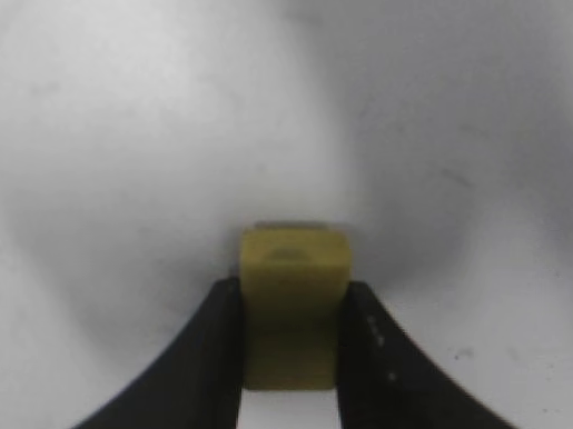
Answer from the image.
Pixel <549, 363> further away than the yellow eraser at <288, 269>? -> yes
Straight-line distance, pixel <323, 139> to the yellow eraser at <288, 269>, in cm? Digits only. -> 2.7
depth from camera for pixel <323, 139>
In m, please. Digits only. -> 0.111
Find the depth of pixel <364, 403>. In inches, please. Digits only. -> 3.6
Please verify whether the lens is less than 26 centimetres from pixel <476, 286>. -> yes
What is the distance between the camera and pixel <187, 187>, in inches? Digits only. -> 4.5
